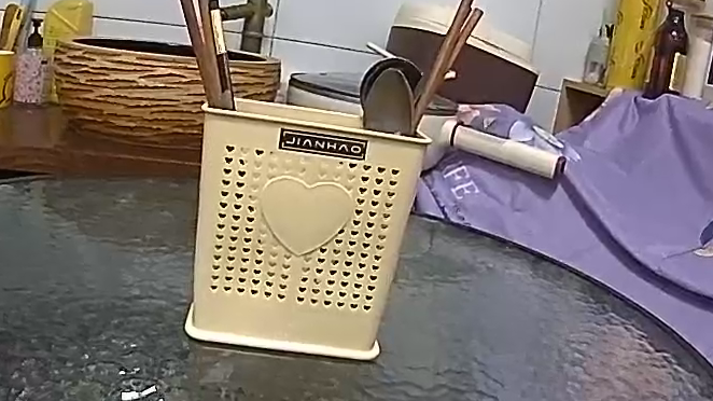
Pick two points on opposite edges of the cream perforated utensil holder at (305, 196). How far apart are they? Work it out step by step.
Physical span ≈ 13.0 cm
Edges: (198, 217), (400, 242)
Span in pixels = √((400 - 198)² + (242 - 217)²) = 204 px
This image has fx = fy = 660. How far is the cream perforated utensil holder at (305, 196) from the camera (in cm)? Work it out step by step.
Distance = focal length · physical span / span in pixels = 660 · 13.0 / 204 = 42.1 cm
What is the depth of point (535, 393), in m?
0.433
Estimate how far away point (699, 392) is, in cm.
45.1
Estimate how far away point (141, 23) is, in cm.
130.3
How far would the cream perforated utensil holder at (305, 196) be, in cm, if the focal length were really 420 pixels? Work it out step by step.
Distance = focal length · physical span / span in pixels = 420 · 13.0 / 204 = 26.8 cm
